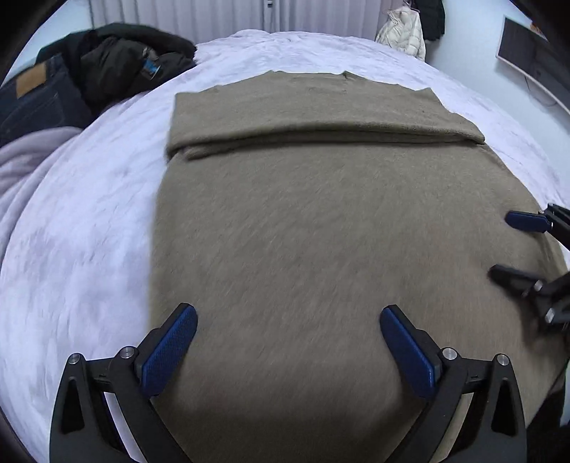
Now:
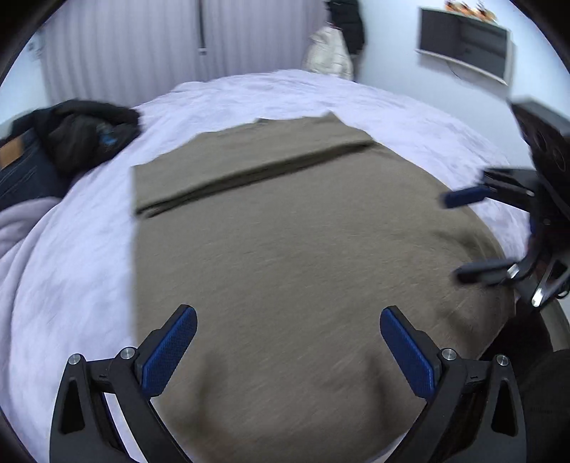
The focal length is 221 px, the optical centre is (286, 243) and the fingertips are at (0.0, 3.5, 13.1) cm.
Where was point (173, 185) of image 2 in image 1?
[227, 122]
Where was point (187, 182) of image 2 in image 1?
[246, 122]
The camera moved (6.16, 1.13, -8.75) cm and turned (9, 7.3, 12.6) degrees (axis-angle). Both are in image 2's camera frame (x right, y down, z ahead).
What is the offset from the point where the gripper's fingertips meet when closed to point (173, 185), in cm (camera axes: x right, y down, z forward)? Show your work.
Match in image 1: (227, 122)
Lens distortion: too large to triangulate
Estimated depth ≈ 27.5 cm
Right of the camera ≈ -15.9 cm
Down from the camera ≈ -8.3 cm
From the fingertips = (right, down, depth) − fingertips = (-15.9, -8.3, 27.5) − (0.0, 3.5, 13.1) = (-15.9, -11.8, 14.4) cm
Between the fingers? no
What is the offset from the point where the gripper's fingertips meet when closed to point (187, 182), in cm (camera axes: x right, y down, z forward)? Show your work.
Match in image 1: (246, 122)
Lens distortion: too large to triangulate
Estimated depth ≈ 27.4 cm
Right of the camera ≈ -13.6 cm
Down from the camera ≈ -8.4 cm
From the fingertips = (right, down, depth) − fingertips = (-13.6, -8.4, 27.4) − (0.0, 3.5, 13.1) = (-13.6, -11.9, 14.3) cm
Between the fingers? no
